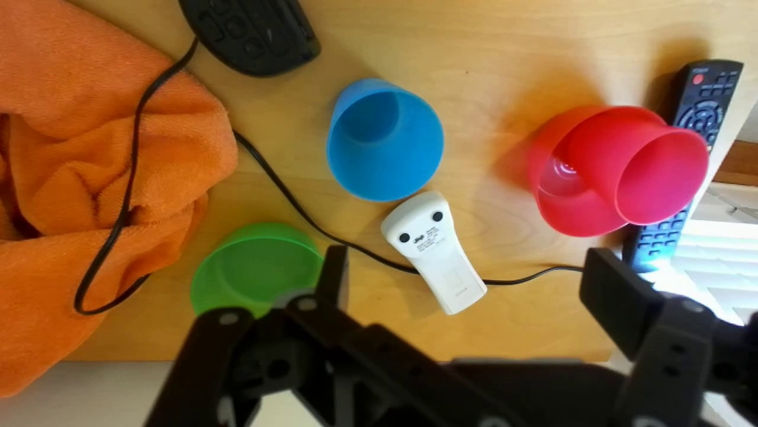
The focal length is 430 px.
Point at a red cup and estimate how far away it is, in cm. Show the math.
Position in the image: (635, 177)
Edges: (594, 115), (688, 202)
Size in the image = sqrt((688 - 594)^2 + (202 - 115)^2) = 128 px
Real size: about 10.2 cm
Depth = focal length * real size / size in the image = 430 * 10.2 / 128 = 34.3 cm
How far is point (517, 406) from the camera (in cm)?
8.2
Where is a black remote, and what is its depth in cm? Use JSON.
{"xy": [703, 83], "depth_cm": 36.4}
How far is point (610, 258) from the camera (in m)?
0.144
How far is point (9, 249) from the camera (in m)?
0.249
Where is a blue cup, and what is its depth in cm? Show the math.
Position in the image: (385, 141)
Edges: (330, 125), (440, 160)
Size in the image = sqrt((440 - 330)^2 + (160 - 125)^2) = 115 px
Real size: about 9.2 cm
Depth = focal length * real size / size in the image = 430 * 9.2 / 115 = 34.4 cm
